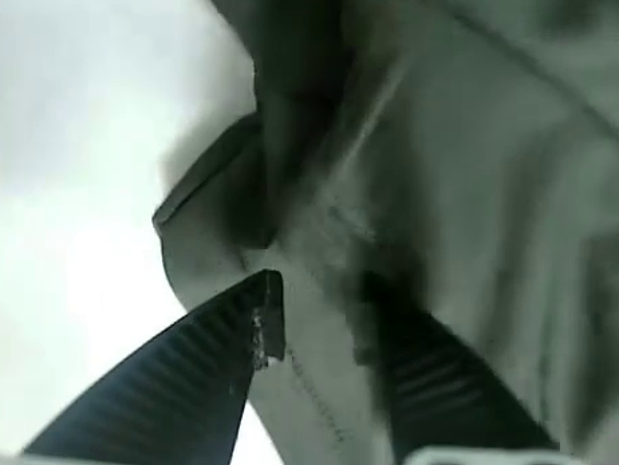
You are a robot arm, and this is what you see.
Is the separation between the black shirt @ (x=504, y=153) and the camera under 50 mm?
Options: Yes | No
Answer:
No
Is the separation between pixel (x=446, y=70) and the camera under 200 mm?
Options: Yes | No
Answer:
Yes
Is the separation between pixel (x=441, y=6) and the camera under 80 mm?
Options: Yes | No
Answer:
No
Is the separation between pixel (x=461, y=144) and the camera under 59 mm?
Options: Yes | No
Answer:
No
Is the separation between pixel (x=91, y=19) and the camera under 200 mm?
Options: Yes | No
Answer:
Yes
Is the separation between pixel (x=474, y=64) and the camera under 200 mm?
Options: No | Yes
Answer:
Yes
